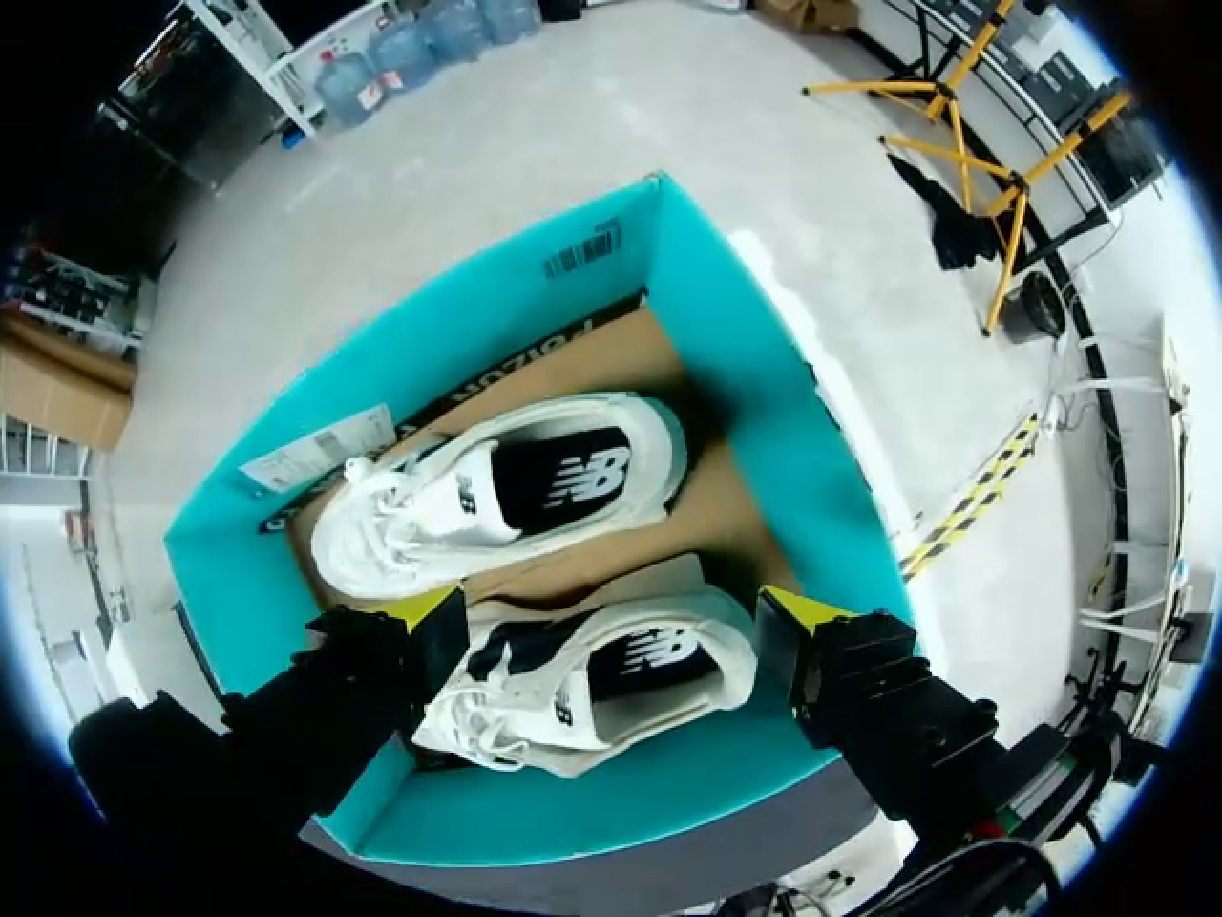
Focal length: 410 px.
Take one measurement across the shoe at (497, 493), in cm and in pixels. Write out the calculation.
True size ≈ 7.1 cm
Endpoints: (477, 425), (517, 561)
Size in pixels = √((517 − 477)² + (561 − 425)²) = 142 px
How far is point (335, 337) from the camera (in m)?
1.130
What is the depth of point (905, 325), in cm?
104.4
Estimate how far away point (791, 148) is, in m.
1.094
